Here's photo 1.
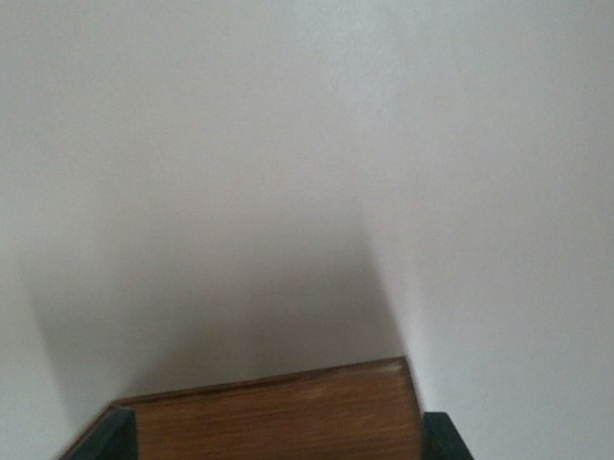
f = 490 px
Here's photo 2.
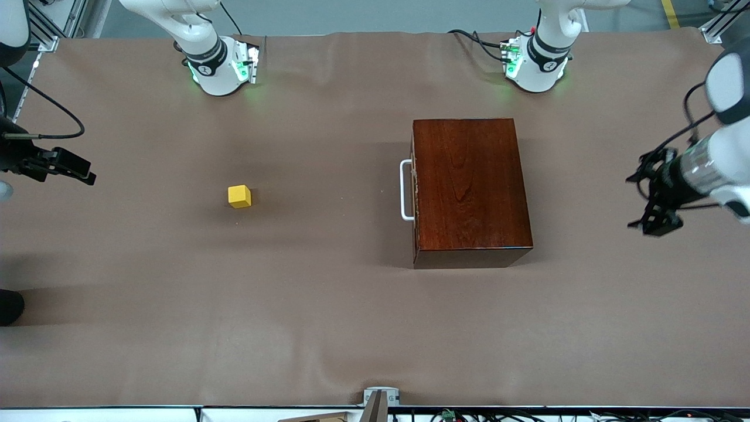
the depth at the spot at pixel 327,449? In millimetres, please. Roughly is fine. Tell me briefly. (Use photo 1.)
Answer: 379 millimeters, roughly.
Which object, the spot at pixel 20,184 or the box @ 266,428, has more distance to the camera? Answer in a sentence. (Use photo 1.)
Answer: The spot at pixel 20,184 sits farther back.
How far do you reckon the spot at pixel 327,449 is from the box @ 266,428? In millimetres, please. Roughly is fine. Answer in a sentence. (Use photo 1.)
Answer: They're about 75 millimeters apart.
